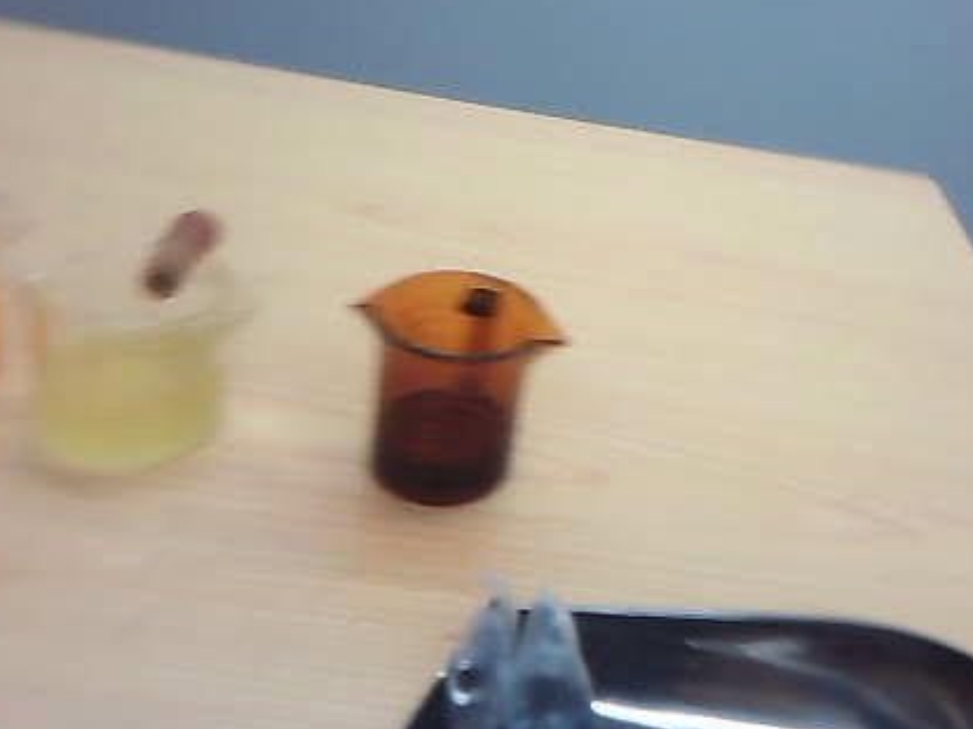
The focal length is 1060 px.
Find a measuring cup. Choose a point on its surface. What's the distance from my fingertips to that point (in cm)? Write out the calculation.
Where the fingertips would meet: at (523, 624), depth ≈ 9.6 cm
Measuring cup: at (460, 331), depth ≈ 38.0 cm
Forward = object depth − fingertip depth = 38.0 − 9.6 = 28.4 cm
Right of the fingertips ≈ -4.9 cm
Down from the fingertips ≈ 0.6 cm
Straight-line distance = √(forward² + right² + down²) = √(28.4² + (-4.9)² + 0.6²) = 28.8 cm
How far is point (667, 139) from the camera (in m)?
0.72
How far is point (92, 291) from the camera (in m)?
0.38
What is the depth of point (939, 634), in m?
0.34
